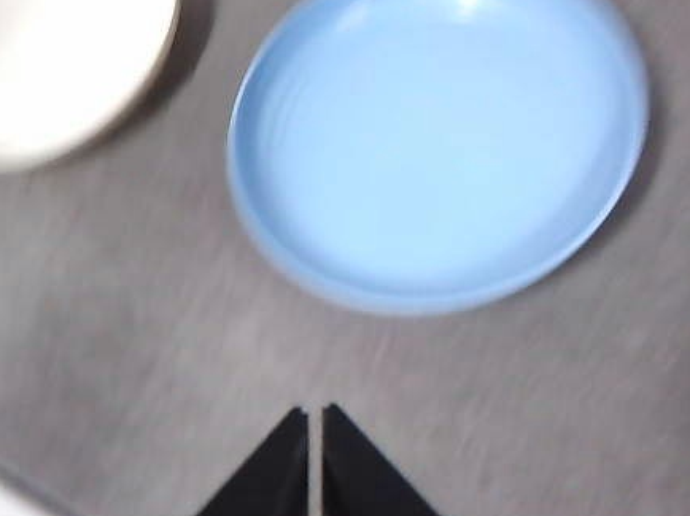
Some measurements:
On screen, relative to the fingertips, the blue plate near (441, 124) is higher.
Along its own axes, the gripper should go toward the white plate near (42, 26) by 17.6 cm left and 4.4 cm up.
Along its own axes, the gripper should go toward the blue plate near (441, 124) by 6.6 cm right and 0.4 cm up.
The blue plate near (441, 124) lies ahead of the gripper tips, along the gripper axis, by 26.1 cm.
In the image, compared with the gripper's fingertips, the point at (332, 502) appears lower.
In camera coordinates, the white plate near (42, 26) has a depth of 47.0 cm.
